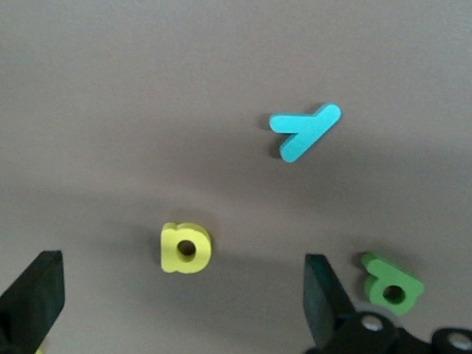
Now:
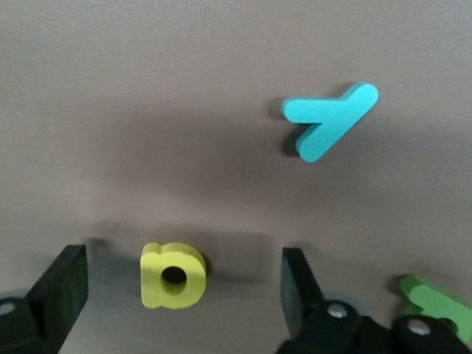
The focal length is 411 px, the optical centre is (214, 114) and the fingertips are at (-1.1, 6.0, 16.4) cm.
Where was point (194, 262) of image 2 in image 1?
[202, 237]
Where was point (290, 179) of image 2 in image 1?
[275, 175]
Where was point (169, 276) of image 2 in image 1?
[183, 247]
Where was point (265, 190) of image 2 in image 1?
[255, 183]
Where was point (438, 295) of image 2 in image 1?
[390, 268]
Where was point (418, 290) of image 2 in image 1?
[374, 263]
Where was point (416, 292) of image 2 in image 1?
[373, 265]
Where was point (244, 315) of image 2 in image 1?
[241, 278]
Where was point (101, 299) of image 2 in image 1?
[130, 264]
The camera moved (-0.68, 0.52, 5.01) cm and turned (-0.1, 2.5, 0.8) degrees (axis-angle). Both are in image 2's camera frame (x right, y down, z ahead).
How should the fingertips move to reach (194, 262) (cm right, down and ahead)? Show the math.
In image 1: (202, 237)
Lens distortion: small
With the camera's turn undone = (202, 237) rotated by (0.1, -2.5, -0.8) degrees = (186, 237)
Disparity in y = 237 - 262 = -25 px
Pixels from centre = 237 - 114 = 123 px
Depth = (focal length × move down - pixels from centre × move ahead) / disparity = (411 × 0.52 - 123 × 5.01) / (-25) = (213.72 - 616.23) / (-25) = -402.51 / (-25) = 16.1 cm
Right of the camera = (x - centre x) × depth / focal length = (194 - 214) × 16.1 / 411 = -0.8 cm
Down from the camera = (y - centre y) × depth / focal length = (262 - 114) × 16.1 / 411 = 5.8 cm
From the fingertips = (right, down, depth) - fingertips = (-0.8, 5.8, 16.1) - (-1.1, 6.0, 16.4) = (0.3, -0.2, -0.3) cm
Between the fingers? yes
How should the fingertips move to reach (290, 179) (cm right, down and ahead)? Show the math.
In image 1: (275, 175)
Lens distortion: small
With the camera's turn undone = (275, 175) rotated by (0.1, -2.5, -0.8) degrees = (258, 173)
Disparity in x = 258 - 290 = -32 px
Pixels from centre = 258 - 214 = 44 px
Depth = (focal length × move right - pixels from centre × move ahead) / disparity = (411 × (-0.68) - 44 × 5.01) / (-32) = (-279.48 - 220.44) / (-32) = -499.92 / (-32) = 15.6 cm
Right of the camera = (x - centre x) × depth / focal length = (290 - 214) × 15.6 / 411 = 2.9 cm
Down from the camera = (y - centre y) × depth / focal length = (179 - 114) × 15.6 / 411 = 2.5 cm
From the fingertips = (right, down, depth) - fingertips = (2.9, 2.5, 15.6) - (-1.1, 6.0, 16.4) = (4.0, -3.5, -0.8) cm
Between the fingers? no
